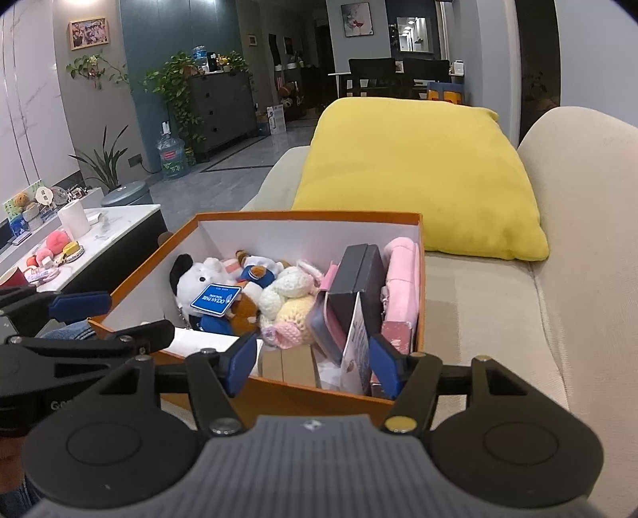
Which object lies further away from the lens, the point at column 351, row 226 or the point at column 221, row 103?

the point at column 221, row 103

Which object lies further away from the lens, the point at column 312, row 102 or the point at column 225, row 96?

the point at column 312, row 102

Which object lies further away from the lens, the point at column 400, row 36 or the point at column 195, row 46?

the point at column 400, row 36

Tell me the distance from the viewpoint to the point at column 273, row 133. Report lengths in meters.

about 3.67 metres

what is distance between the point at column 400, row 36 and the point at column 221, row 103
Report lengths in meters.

about 2.92 metres

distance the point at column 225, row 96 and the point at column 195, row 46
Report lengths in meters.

about 0.79 metres

